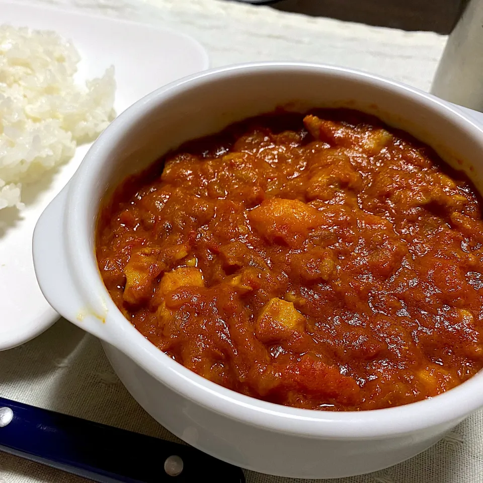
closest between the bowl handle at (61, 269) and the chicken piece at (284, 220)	The bowl handle.
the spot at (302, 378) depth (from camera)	9.1 inches.
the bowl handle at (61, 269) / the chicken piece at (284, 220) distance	3.2 inches.
